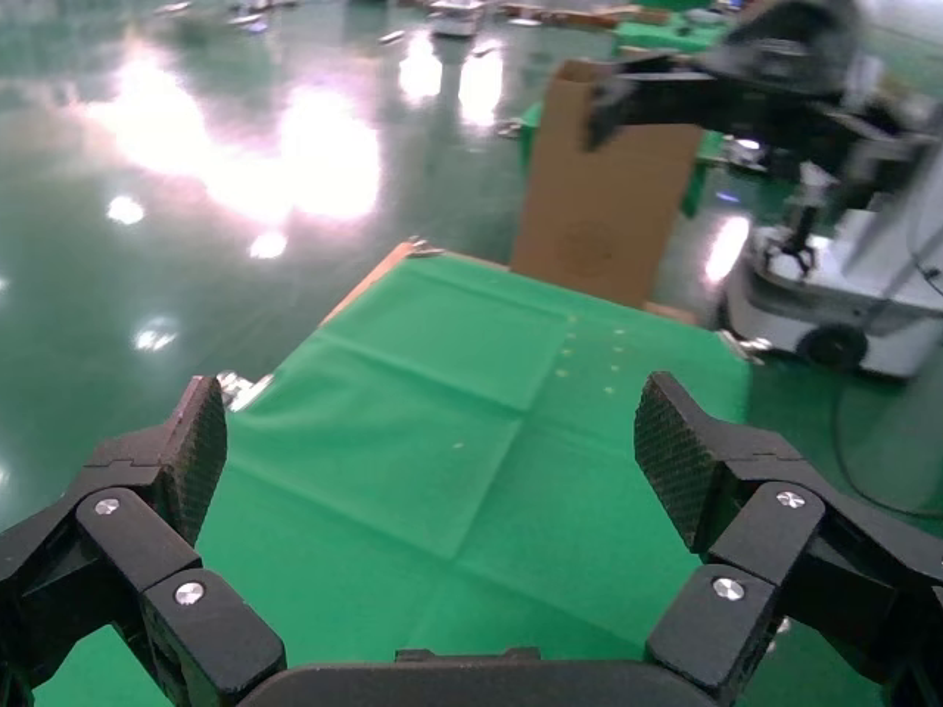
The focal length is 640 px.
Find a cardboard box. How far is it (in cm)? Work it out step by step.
Position in the image: (606, 192)
Edge pixels: (533, 161), (678, 205)
Size in the image = √((678 - 533)² + (205 - 161)²) = 152 px
Real size ≈ 39.2 cm
Depth = focal length · real size / size in the image = 640 · 39.2 / 152 = 165.1 cm
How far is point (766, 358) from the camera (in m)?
2.10
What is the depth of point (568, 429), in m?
0.85
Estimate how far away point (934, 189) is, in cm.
165.4
